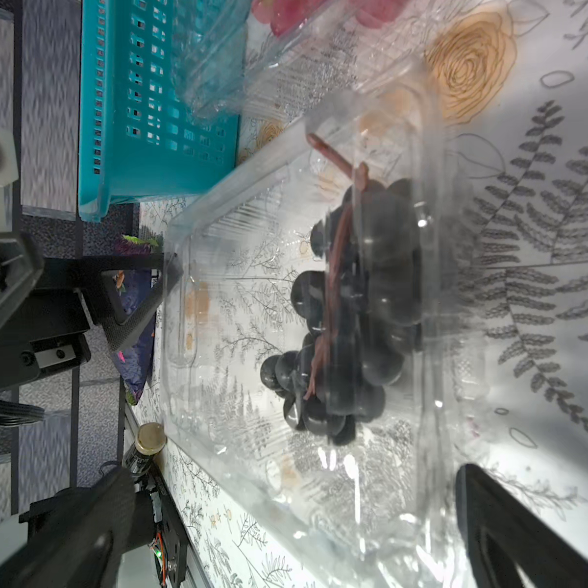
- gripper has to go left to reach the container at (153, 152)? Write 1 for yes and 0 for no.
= 1
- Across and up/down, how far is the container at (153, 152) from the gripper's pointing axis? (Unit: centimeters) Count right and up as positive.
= [-9.9, 6.9]
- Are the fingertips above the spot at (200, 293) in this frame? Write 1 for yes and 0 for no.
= 0
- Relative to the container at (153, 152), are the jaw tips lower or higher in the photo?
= lower
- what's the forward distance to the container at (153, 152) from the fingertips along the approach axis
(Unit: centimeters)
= 18.9
